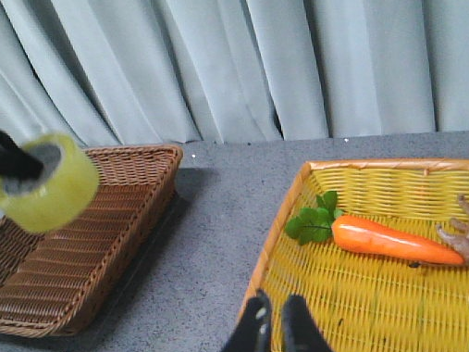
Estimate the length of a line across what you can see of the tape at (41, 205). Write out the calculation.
Real size: about 10.7 cm
Edges: (12, 219), (81, 150)
Apparent size = sqrt((81 - 12)^2 + (219 - 150)^2) = 98 px
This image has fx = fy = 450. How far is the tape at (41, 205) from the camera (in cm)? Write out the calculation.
Depth = focal length * real size / apparent size = 450 * 10.7 / 98 = 49.1 cm
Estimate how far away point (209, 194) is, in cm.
69.7
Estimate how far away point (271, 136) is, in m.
0.759
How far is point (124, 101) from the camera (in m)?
0.795
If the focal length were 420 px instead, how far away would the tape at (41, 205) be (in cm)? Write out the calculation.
Depth = focal length * real size / apparent size = 420 * 10.7 / 98 = 45.9 cm
